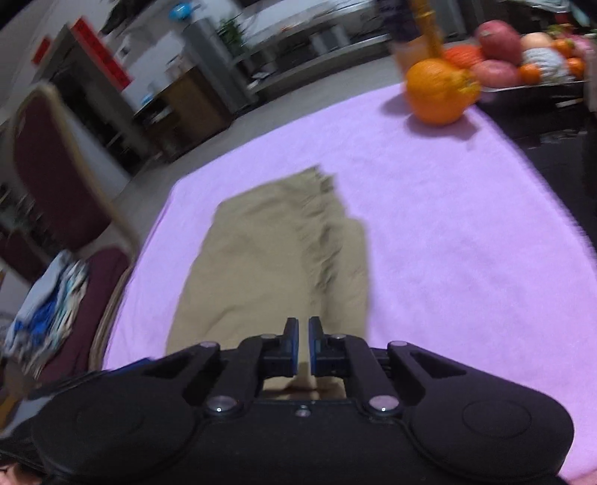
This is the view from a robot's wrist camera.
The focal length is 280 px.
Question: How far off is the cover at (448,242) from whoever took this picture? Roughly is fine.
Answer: 237 millimeters.

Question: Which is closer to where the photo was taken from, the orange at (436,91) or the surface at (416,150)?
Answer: The orange at (436,91).

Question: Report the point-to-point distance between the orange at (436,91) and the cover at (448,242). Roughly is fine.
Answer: 206 millimeters.

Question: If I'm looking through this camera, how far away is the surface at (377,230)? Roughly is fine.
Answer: 285 millimeters.

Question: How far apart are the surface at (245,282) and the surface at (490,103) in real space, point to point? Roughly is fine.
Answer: 414 millimeters.

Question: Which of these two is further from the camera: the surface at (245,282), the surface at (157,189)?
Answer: The surface at (157,189).

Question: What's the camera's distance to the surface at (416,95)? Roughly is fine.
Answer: 304 millimeters.

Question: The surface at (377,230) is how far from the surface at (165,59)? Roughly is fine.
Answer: 2696 millimeters.

